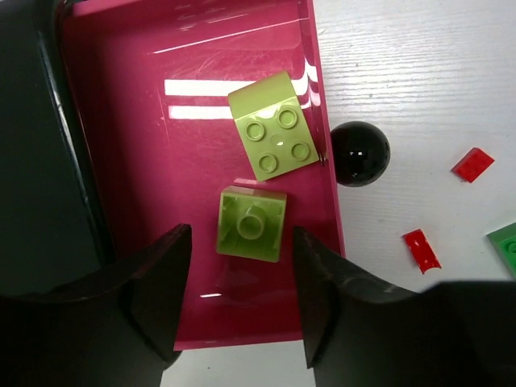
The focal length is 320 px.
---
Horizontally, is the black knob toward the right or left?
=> right
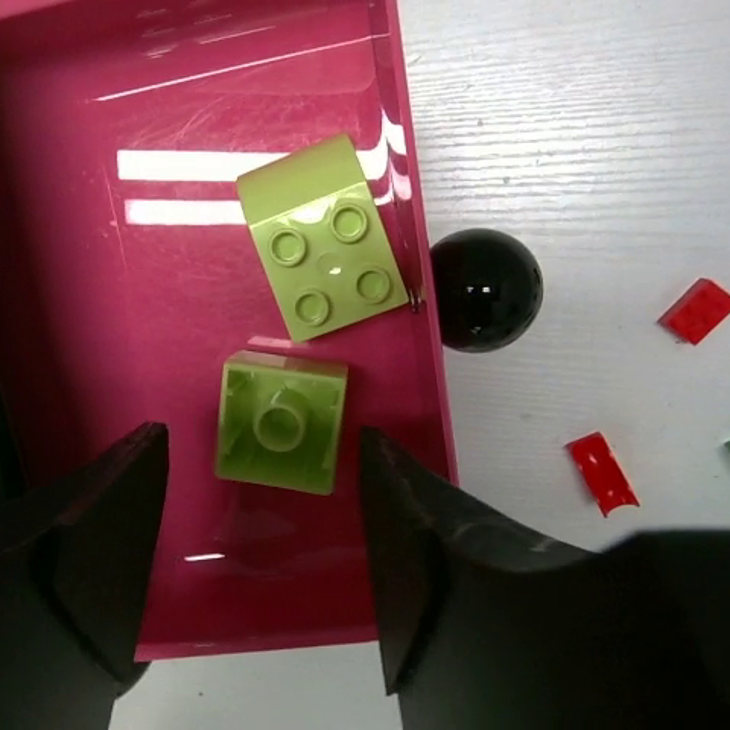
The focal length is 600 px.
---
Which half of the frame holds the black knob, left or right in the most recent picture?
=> right
